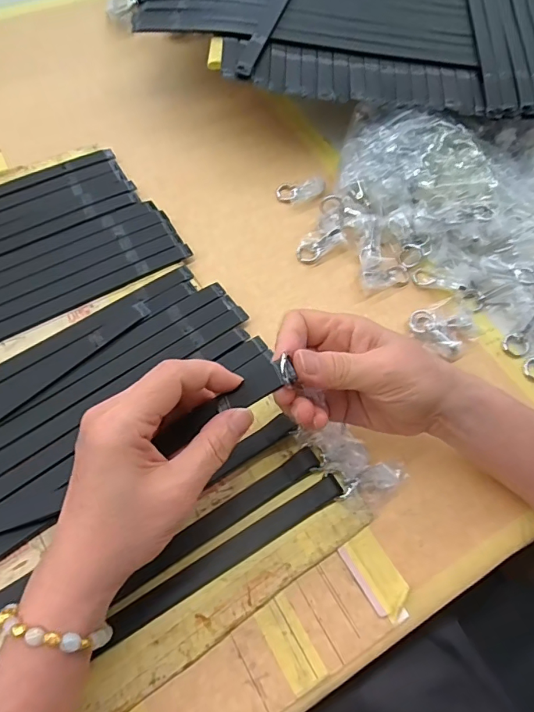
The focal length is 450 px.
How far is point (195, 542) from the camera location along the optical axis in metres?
0.309

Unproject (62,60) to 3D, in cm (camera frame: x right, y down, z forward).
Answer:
(-24.7, -35.7, 54.6)

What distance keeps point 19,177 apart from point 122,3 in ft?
0.931

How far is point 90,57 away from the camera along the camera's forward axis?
54.9 centimetres

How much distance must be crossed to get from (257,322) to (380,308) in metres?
0.115

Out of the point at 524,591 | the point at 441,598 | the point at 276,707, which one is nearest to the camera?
the point at 276,707

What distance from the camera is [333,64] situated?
17.80 inches

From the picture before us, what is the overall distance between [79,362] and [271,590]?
22.1cm

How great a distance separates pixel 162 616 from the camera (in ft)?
0.938

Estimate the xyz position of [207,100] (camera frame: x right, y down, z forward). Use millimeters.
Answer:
(-70, -298, 526)

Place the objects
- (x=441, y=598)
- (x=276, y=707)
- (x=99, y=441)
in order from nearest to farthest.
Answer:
(x=99, y=441), (x=276, y=707), (x=441, y=598)

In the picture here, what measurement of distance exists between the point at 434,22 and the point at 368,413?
0.460 m

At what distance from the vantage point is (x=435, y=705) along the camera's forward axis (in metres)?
0.400

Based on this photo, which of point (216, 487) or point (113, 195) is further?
point (113, 195)

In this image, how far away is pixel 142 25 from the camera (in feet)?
1.516

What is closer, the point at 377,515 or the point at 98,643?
the point at 98,643

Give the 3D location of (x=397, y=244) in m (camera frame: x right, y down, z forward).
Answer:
(0.125, -0.107, 0.433)

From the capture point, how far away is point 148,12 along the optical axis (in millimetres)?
463

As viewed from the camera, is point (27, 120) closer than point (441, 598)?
No

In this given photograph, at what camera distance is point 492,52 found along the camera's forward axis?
0.473m

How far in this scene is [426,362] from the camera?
0.938 ft

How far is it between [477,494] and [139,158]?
441 millimetres

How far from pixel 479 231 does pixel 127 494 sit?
0.394 meters
